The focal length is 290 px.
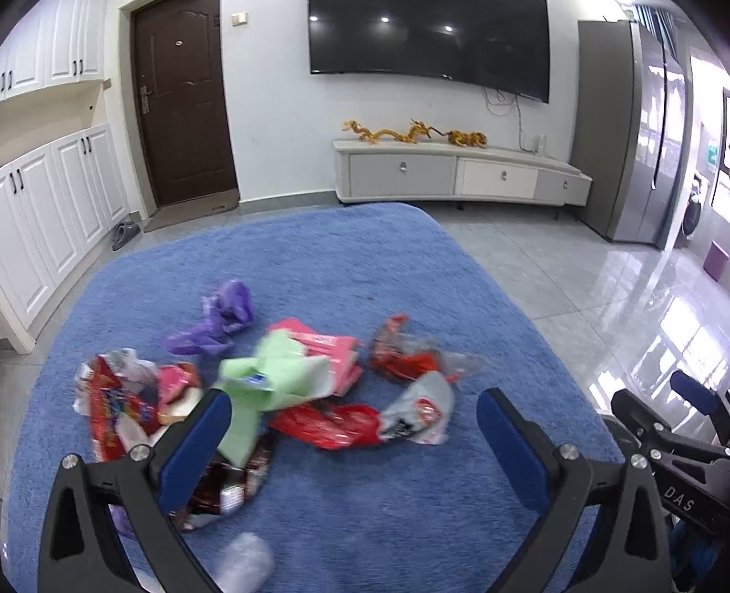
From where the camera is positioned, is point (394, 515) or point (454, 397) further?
point (454, 397)

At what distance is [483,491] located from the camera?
0.139m

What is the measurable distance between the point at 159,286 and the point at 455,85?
71.73 inches

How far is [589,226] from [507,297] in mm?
2174

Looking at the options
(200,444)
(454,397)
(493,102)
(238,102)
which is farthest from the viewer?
(493,102)

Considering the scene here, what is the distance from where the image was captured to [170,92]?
149.1cm

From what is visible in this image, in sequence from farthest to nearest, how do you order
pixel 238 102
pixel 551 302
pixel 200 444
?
pixel 238 102 > pixel 551 302 > pixel 200 444

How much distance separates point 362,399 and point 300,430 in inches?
2.08

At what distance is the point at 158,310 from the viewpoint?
0.272 m

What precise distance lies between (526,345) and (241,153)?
1747mm

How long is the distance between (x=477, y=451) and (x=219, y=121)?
246.3 cm

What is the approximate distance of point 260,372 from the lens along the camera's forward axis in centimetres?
16.0

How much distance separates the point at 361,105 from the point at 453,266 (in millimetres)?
1484

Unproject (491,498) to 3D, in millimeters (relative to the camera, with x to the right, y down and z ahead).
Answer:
(78, 122, 134)

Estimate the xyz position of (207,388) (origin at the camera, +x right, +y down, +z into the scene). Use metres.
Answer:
(-0.124, 0.072, 0.199)

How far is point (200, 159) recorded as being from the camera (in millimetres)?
1909

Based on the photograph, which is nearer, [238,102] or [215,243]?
[215,243]

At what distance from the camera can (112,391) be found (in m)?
0.128

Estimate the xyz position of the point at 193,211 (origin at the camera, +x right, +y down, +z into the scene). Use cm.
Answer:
(-128.1, -65.0, 186.4)

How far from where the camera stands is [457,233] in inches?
57.31

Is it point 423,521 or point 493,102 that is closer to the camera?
point 423,521

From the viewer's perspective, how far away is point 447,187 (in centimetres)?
150.1

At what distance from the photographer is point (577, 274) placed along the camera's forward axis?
46.99 inches
